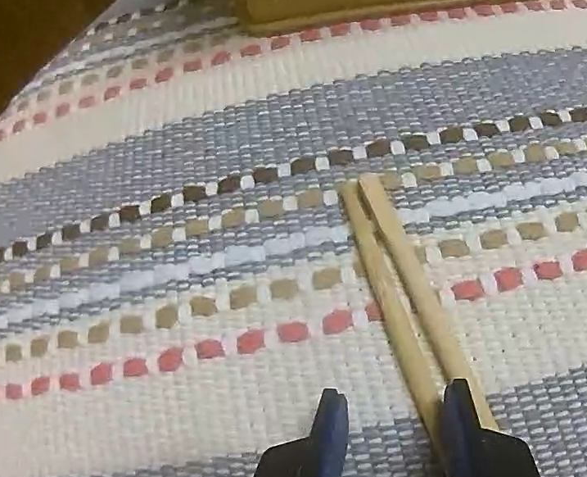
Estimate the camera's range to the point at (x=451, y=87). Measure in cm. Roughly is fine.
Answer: 18 cm
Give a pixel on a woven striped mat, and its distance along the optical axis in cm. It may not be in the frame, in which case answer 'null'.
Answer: (x=152, y=228), 17 cm
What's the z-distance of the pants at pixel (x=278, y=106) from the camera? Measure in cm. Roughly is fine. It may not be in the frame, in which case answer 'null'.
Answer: null
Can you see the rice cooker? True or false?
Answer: False
